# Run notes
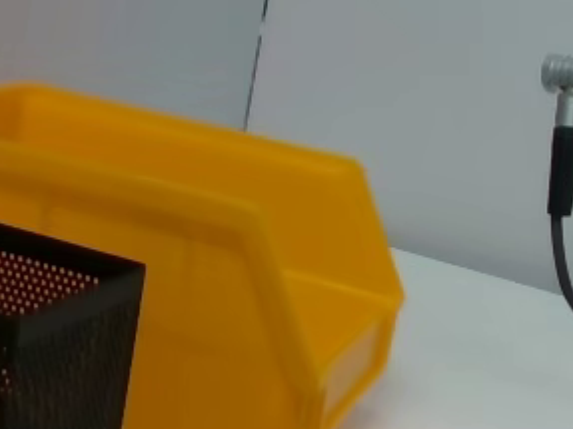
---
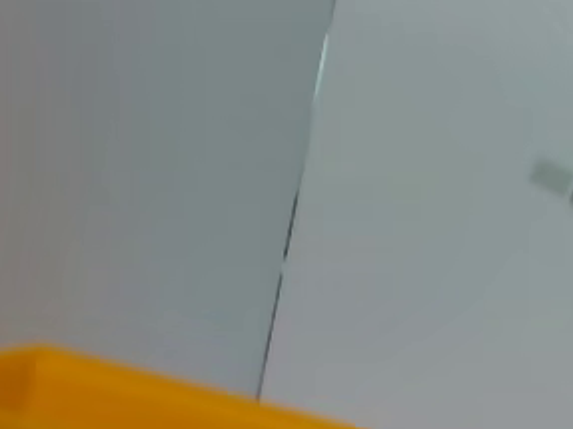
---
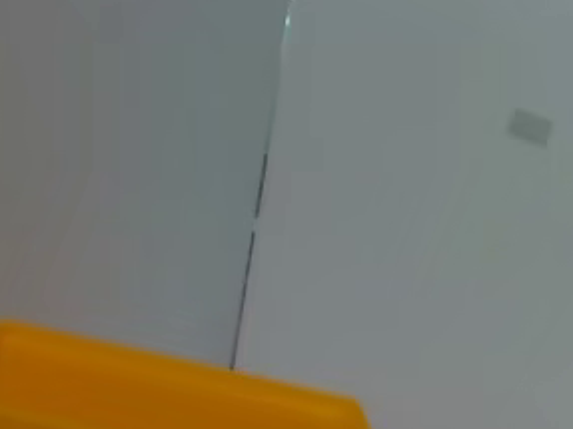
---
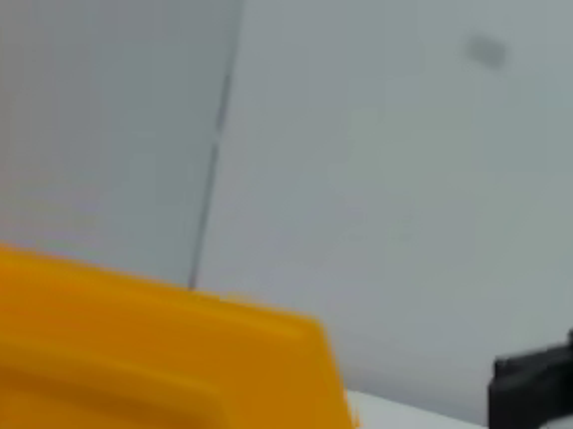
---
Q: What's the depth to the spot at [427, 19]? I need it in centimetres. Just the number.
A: 88.7
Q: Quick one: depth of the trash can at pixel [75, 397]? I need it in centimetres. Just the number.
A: 44.9
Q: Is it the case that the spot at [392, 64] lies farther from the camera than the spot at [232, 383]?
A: yes
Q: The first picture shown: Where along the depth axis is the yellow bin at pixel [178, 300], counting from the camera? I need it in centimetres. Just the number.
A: 47.0
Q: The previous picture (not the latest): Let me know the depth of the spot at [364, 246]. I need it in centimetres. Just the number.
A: 90.9
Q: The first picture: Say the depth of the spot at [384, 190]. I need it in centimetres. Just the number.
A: 94.4
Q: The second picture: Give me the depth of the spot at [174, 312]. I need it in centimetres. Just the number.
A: 84.2
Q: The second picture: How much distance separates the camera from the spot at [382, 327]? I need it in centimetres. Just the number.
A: 94.1
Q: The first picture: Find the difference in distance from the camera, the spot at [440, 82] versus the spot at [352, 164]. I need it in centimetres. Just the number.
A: 33.9
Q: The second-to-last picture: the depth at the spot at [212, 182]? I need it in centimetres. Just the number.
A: 86.8
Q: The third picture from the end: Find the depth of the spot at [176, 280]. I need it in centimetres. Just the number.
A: 83.7
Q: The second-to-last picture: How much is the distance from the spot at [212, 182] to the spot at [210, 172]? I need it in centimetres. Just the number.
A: 0.9
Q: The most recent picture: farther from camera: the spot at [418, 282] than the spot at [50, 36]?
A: yes
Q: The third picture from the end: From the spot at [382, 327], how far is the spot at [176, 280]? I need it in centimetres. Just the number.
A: 18.6
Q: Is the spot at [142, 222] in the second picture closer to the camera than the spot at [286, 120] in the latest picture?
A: yes
